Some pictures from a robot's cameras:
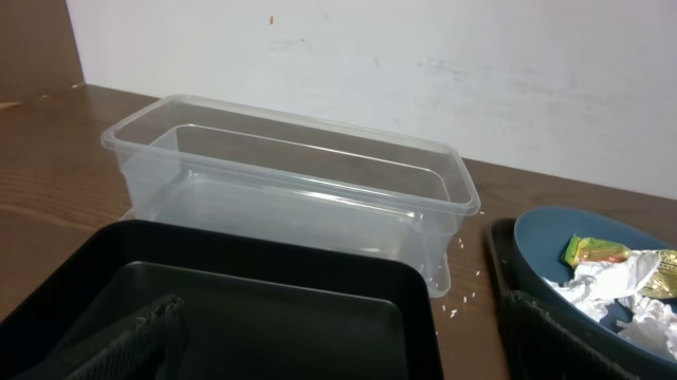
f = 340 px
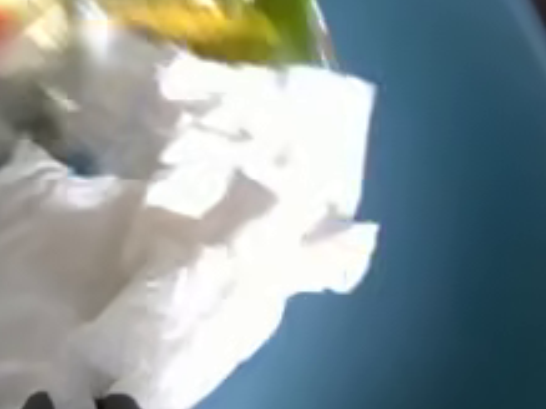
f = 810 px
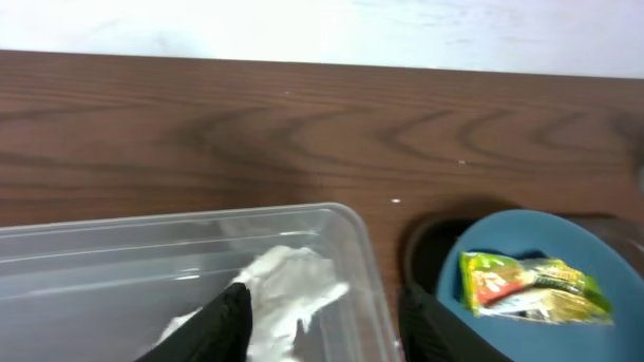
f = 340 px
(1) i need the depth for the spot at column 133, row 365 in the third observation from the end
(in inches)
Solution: 2.9 inches
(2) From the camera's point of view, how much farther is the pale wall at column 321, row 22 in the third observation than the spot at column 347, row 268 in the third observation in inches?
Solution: 5.6 inches
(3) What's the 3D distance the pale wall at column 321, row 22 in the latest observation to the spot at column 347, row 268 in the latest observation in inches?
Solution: 10.1 inches
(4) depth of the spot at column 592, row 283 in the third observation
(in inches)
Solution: 11.6 inches
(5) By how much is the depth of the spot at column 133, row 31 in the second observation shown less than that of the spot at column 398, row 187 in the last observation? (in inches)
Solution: 6.9 inches
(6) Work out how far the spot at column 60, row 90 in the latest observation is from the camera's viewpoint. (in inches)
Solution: 12.5 inches
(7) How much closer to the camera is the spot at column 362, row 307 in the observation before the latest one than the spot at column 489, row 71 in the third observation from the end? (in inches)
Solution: 13.3 inches
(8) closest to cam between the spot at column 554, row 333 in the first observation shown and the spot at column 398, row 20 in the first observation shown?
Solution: the spot at column 554, row 333 in the first observation shown
